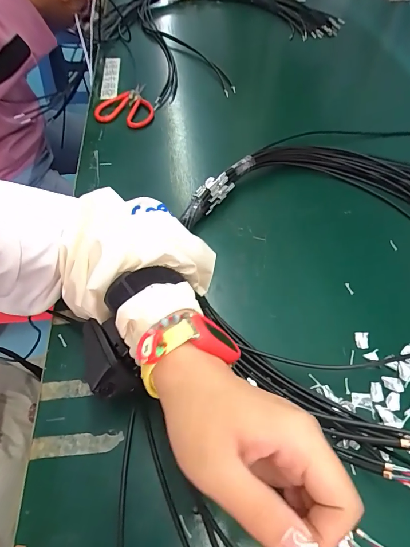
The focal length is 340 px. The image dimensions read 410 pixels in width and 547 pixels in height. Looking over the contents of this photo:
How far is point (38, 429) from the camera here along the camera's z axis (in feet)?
0.901

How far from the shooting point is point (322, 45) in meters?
0.826

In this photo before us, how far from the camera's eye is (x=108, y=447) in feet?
0.879

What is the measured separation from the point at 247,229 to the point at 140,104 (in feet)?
1.104

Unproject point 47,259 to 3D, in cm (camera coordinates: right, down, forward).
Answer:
(-12.7, -1.1, 27.3)

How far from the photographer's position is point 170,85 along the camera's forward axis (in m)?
0.645

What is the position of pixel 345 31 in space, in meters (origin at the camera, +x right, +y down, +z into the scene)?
(0.332, -0.574, 0.805)

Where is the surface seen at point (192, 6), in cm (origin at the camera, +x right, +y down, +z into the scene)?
(-3.5, -76.6, 97.2)

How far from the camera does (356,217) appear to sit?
0.414 m

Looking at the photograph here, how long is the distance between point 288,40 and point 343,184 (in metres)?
0.591

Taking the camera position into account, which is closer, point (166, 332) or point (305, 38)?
point (166, 332)

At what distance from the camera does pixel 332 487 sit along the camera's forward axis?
0.465ft

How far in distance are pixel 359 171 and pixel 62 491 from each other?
1.603 ft

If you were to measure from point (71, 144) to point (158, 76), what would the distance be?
11.23 inches

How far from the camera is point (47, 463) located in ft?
0.857

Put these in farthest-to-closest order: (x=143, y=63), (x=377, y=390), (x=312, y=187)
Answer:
(x=143, y=63) → (x=312, y=187) → (x=377, y=390)

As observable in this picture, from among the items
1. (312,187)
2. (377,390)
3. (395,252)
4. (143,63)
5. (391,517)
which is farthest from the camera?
(143,63)

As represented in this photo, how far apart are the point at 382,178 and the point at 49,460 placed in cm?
49.3

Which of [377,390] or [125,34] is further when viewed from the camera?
[125,34]

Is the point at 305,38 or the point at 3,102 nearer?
the point at 3,102

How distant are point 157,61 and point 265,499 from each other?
930 millimetres

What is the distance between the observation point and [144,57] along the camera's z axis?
2.830 feet

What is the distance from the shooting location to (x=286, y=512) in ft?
0.464
